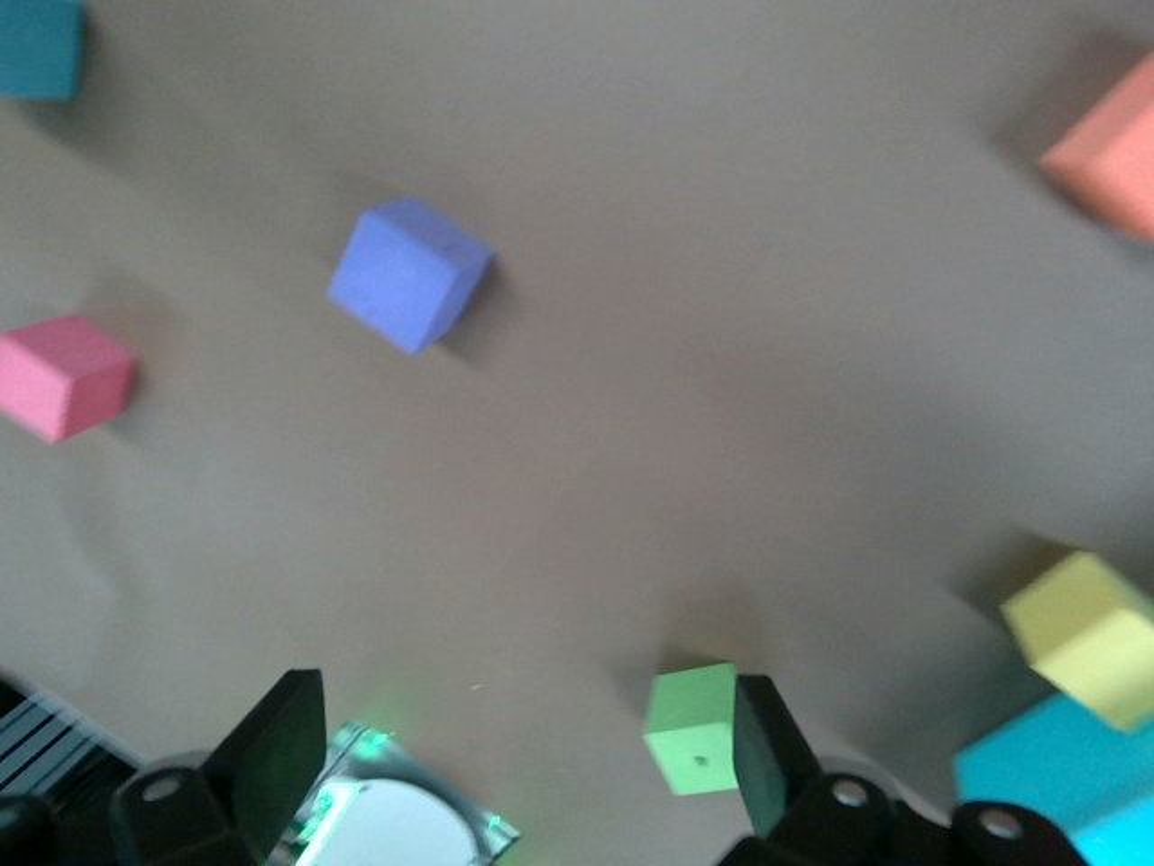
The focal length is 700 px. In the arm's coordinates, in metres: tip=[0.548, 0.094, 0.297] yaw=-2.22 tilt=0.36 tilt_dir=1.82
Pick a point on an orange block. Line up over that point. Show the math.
Orange block: pixel (1104, 161)
Where the gripper would land: (669, 349)
Gap right in the image ≈ 0.189 m
Gap up in the image ≈ 0.112 m
Image right, in the arm's axes = (cos(yaw), sin(yaw)) = (cos(-2.22), sin(-2.22)) = (-0.605, -0.797)
Image up, in the arm's axes = (-sin(yaw), cos(yaw)) = (0.797, -0.605)
Move = gap right × image right + gap up × image up = 0.189 × (-0.605, -0.797) + 0.112 × (0.797, -0.605) = (-0.025, -0.218) m
New position = tip + move = (0.548, 0.094) + (-0.025, -0.218) = (0.523, -0.124) m
Length of the move = √((-0.025)² + (-0.218)²) = 0.219 m
Lined up already (within 0.02 m)? 0.219 ≥ 0.02, so no
